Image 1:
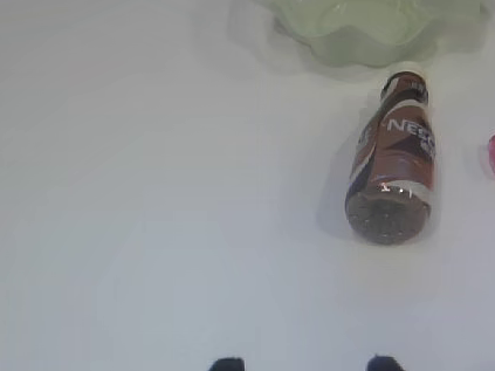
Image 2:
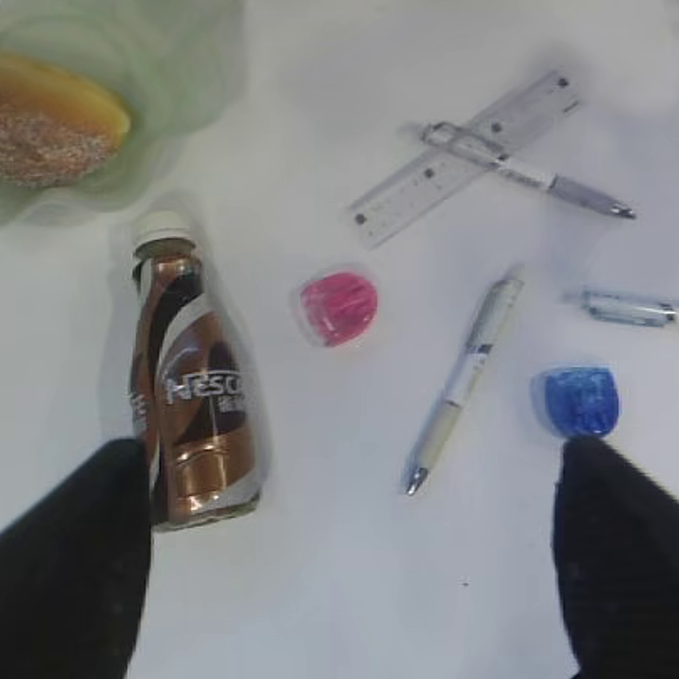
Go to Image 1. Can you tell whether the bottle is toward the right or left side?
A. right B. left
A. right
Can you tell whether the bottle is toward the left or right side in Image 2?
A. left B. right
A. left
